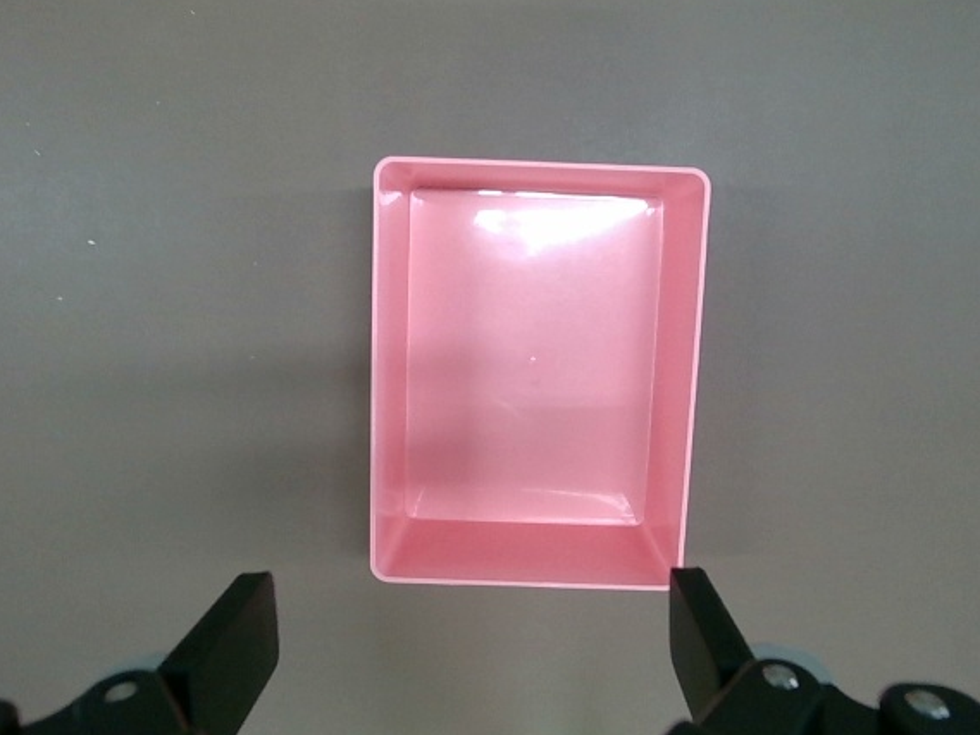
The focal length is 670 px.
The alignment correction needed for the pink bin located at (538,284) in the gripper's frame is 33 millimetres to the right and 57 millimetres up.
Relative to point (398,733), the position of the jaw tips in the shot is higher.
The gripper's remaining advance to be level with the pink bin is 427 millimetres.
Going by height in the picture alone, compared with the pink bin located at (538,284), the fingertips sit lower.
